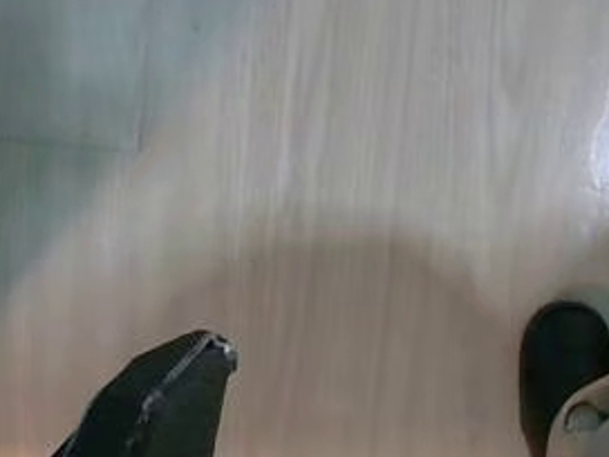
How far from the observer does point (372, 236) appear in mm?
637

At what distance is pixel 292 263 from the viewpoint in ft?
2.12

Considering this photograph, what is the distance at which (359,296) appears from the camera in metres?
0.64

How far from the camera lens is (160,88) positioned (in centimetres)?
65.0

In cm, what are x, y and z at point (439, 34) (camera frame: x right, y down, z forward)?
(9.4, -13.4, 61.5)

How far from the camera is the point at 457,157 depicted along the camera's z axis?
0.62 metres

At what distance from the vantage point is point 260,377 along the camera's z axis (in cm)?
66.2

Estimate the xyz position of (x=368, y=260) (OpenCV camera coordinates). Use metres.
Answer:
(0.047, 0.022, 0.639)

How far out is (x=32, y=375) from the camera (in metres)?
0.69

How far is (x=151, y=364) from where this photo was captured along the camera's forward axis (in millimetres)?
108

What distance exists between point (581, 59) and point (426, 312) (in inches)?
8.13

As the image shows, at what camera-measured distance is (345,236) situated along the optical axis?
64.0 centimetres

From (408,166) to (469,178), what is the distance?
0.140 feet

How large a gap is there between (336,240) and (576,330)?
179mm

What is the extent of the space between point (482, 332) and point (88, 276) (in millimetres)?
284

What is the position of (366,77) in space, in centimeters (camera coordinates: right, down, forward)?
(4.4, -10.5, 62.7)

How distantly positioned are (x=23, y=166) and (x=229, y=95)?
0.16 m

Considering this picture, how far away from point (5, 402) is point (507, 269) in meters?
0.38
